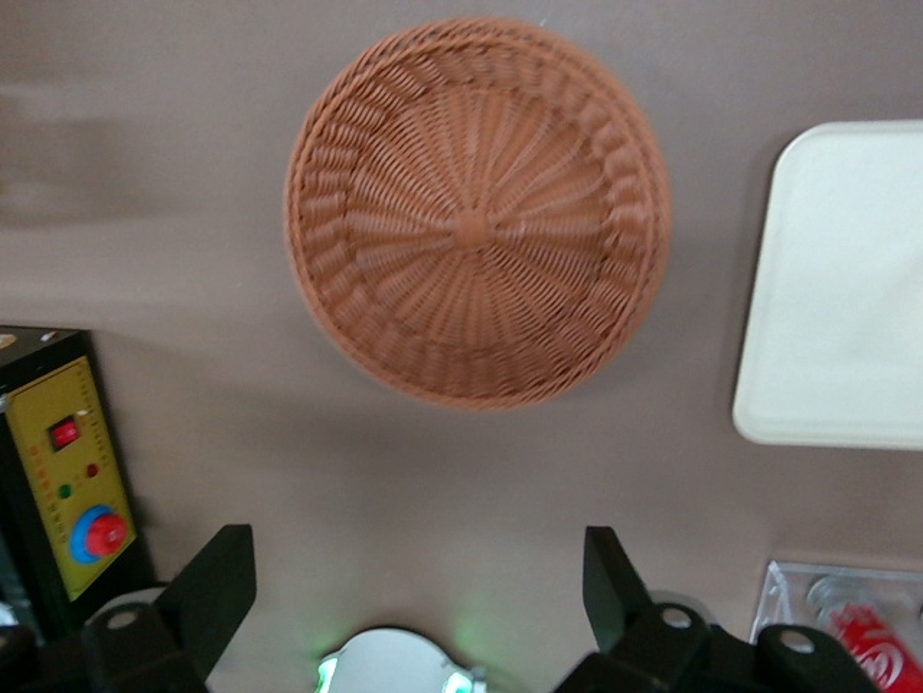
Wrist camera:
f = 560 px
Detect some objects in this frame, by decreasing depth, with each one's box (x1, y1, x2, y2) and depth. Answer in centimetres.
- black yellow control box: [0, 326, 154, 640]; 54.7 cm
- red Coca-Cola bottle: [808, 576, 923, 693]; 52.3 cm
- clear plastic container: [751, 562, 923, 693]; 50.9 cm
- white plastic tray: [734, 121, 923, 449]; 47.5 cm
- round wicker basket: [286, 19, 671, 410]; 45.8 cm

